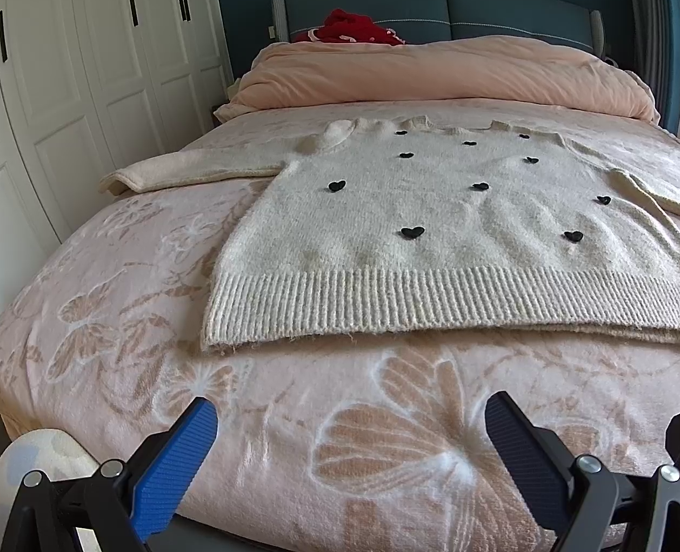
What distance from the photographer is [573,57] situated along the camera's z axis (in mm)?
952

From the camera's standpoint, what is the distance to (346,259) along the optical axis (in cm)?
25.4

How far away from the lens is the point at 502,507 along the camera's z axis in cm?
11.3

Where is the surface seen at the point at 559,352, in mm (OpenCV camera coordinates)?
(137, 45, 171)

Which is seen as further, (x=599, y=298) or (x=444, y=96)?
(x=444, y=96)

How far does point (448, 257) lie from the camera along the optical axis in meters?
0.24

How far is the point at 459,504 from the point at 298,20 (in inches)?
82.49

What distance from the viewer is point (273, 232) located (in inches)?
12.18

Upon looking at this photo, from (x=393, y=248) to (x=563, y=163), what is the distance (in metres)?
0.35

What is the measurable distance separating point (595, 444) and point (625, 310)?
10.5 centimetres

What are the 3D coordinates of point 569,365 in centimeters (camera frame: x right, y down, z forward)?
(14.1, 5.3, 16.3)

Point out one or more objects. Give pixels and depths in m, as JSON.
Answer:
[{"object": "folded pink duvet", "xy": [447, 73], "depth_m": 0.867}, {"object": "pink floral blanket", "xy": [227, 424], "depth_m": 0.167}, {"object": "cream knit sweater", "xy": [437, 230], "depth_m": 0.277}]

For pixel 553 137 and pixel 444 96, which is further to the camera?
pixel 444 96

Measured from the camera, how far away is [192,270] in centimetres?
30.2

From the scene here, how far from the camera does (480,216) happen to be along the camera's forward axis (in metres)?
0.29

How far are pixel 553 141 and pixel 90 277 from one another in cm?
74.0

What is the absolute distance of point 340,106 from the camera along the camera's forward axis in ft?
2.98

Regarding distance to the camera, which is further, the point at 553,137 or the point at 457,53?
the point at 457,53
